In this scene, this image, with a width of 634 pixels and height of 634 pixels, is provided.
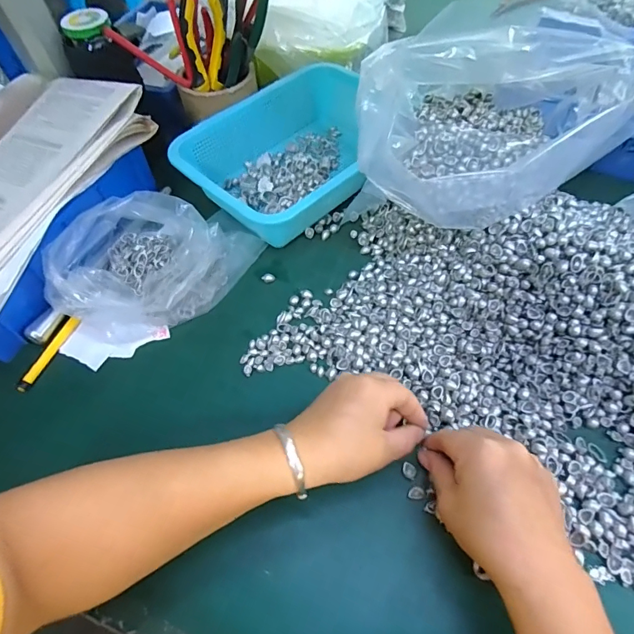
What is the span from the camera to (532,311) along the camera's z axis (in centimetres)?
38.9

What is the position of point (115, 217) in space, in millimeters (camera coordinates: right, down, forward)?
(-208, -102, 439)

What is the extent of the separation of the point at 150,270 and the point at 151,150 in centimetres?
17.3

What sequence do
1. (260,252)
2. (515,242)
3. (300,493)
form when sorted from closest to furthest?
1. (300,493)
2. (515,242)
3. (260,252)

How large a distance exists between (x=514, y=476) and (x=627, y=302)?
20.0 centimetres

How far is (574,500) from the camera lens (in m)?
0.323

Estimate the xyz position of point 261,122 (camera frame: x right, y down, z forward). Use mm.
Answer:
(-70, -246, 538)

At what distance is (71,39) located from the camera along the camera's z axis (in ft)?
1.474

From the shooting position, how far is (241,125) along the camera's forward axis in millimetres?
517

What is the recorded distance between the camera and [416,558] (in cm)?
31.2

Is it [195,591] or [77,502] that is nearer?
[77,502]

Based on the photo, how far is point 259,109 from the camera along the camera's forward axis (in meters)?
0.528

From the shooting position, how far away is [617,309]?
1.179 feet

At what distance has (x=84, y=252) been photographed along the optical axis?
0.432 metres

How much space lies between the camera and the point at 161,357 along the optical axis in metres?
0.419

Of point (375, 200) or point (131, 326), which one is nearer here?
point (131, 326)

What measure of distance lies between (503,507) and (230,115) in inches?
19.00

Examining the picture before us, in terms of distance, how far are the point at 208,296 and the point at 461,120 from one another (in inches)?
12.77

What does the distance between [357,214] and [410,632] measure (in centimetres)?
39.5

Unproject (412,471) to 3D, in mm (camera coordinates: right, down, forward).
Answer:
(77, 123, 340)

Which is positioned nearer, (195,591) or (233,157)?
(195,591)

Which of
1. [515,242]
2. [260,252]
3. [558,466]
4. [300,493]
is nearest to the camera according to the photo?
[300,493]

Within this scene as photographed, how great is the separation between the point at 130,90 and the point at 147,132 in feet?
0.138
